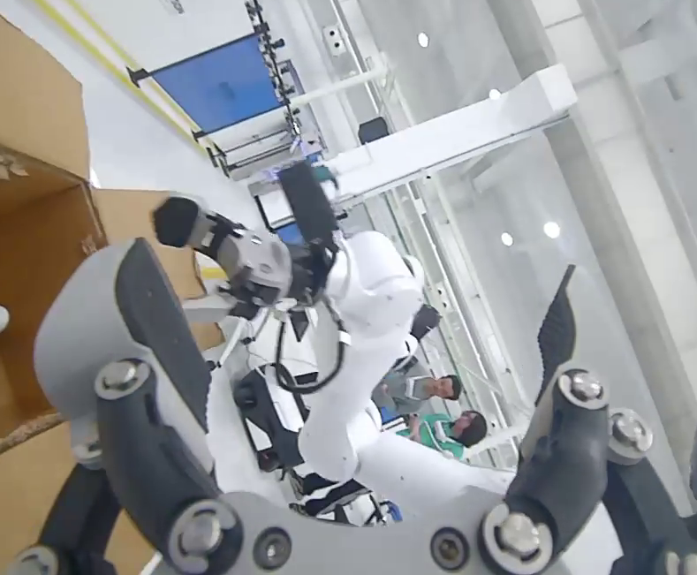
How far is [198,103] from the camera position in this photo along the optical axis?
3770 mm

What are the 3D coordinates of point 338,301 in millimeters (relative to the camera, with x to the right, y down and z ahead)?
(-9, 14, 450)

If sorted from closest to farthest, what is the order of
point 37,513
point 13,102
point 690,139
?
point 37,513
point 13,102
point 690,139

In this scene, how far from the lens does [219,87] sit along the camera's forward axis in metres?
3.62

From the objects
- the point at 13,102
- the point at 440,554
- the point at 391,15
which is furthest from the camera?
the point at 391,15

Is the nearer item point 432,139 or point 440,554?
point 440,554

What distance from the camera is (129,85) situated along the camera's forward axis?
3.07 m

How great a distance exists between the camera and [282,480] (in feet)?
10.37

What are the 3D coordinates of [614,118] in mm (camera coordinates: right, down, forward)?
(2978, -1882, 4422)

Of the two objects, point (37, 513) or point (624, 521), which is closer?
point (624, 521)

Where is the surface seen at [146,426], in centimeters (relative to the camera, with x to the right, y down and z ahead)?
(-3.3, 2.3, 7.1)

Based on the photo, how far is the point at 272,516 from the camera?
0.210 feet

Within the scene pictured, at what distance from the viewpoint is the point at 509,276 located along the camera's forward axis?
23.194ft

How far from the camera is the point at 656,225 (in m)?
4.50

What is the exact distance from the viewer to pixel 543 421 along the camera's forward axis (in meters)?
0.08

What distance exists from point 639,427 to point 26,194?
0.56 meters

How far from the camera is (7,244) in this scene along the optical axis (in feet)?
1.56

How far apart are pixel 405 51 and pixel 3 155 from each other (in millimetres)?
7358

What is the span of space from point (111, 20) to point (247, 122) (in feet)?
6.38

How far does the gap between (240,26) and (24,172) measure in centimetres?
321.6

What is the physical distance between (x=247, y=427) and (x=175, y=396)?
3.06 meters

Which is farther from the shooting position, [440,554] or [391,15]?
[391,15]

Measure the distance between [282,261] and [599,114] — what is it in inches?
207.17
